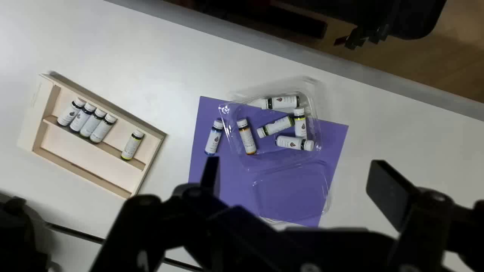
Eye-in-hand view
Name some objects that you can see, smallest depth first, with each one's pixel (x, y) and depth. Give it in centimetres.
- small glass bottle: [290, 101]; 57.0 cm
- small glass bottle: [299, 119]; 57.8 cm
- small glass bottle: [287, 142]; 57.9 cm
- small glass bottle: [280, 125]; 58.3 cm
- small glass bottle: [245, 131]; 59.4 cm
- small glass bottle: [214, 137]; 60.0 cm
- small glass bottle: [69, 114]; 60.3 cm
- small glass bottle: [82, 116]; 60.4 cm
- small glass bottle: [94, 119]; 60.5 cm
- small glass bottle: [104, 127]; 60.9 cm
- small glass bottle: [134, 142]; 61.4 cm
- clear plastic container: [289, 185]; 64.1 cm
- purple paper sheet: [289, 200]; 65.3 cm
- wooden box: [101, 164]; 65.5 cm

